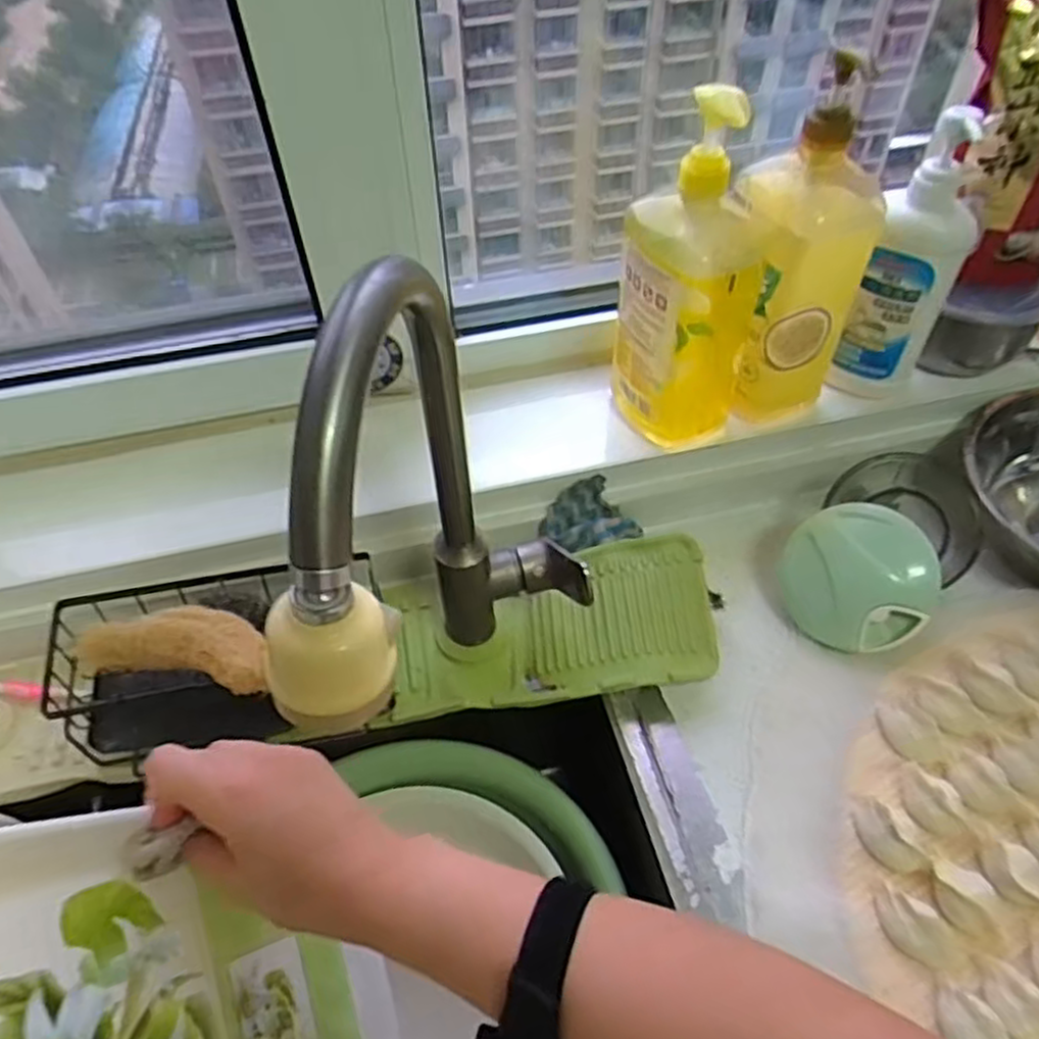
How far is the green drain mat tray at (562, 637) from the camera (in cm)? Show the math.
Endpoints: (398, 650), (710, 603)
Physical size ≈ 26.4 cm
Size in pixels = √((710 - 398)² + (650 - 603)²) = 316 px
Focal length ≈ 760 px
Depth = focal length × physical size / size in pixels = 760 × 26.4 / 316 = 63.5 cm
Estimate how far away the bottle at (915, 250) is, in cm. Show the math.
Endpoints: (963, 104), (873, 396)
Physical size ≈ 24.8 cm
Size in pixels = √((963 - 873)² + (396 - 104)²) = 306 px
Depth = focal length × physical size / size in pixels = 760 × 24.8 / 306 = 61.6 cm
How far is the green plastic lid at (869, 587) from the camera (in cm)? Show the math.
Endpoints: (778, 578), (942, 578)
Physical size ≈ 13.6 cm
Size in pixels = 942 - 778 = 164 px
Depth = focal length × physical size / size in pixels = 760 × 13.6 / 164 = 63.0 cm
